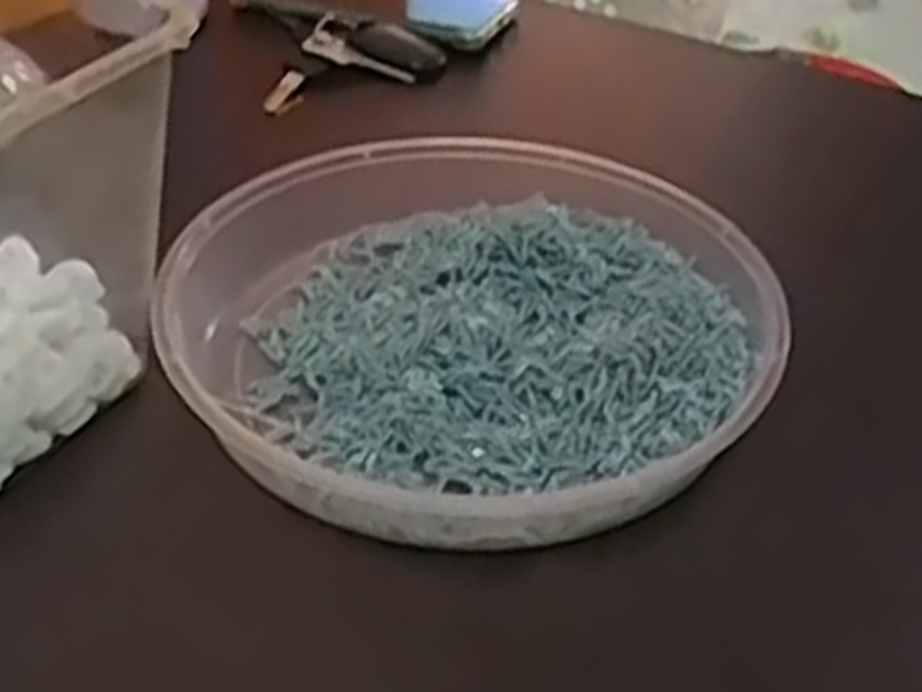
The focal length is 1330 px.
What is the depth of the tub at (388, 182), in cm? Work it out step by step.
Edge pixels: (151, 339), (790, 339)
True size ≈ 25.1 cm
Size in the image = 790 - 151 = 639 px
Depth = focal length × true size / size in the image = 1330 × 25.1 / 639 = 52.2 cm
